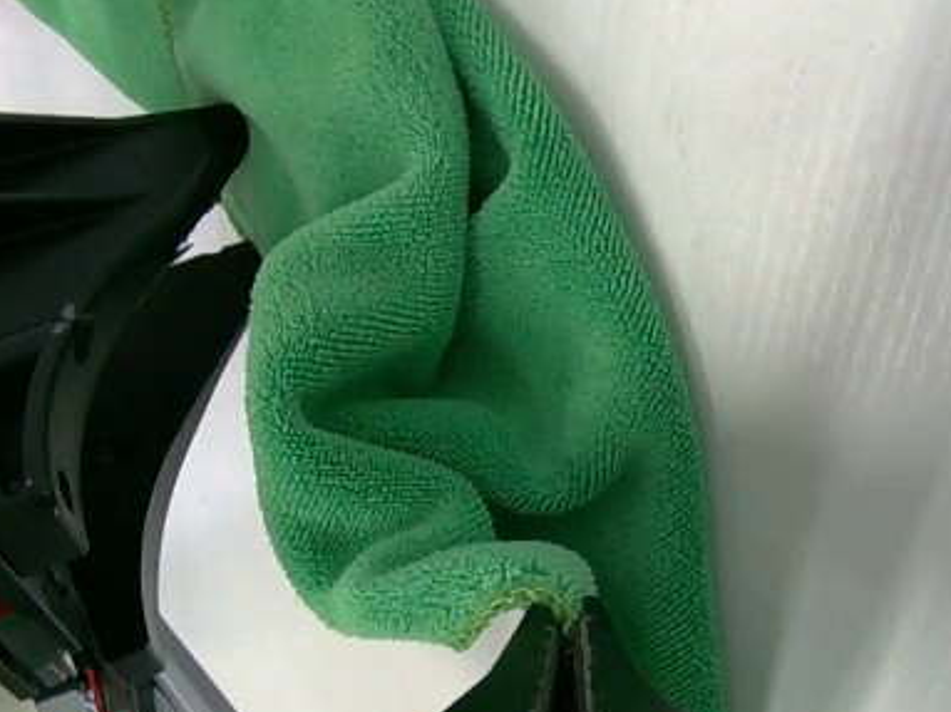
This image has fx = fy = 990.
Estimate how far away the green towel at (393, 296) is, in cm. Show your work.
Real span ≈ 6.9 cm
Opposite edges: (249, 367), (606, 193)
Apparent span = √((606 - 249)² + (367 - 193)²) = 397 px
Distance from the camera = focal length · real span / apparent span = 990 · 6.9 / 397 = 17.2 cm
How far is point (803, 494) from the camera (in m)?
0.167
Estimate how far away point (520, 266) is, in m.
0.178
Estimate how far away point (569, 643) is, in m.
0.124
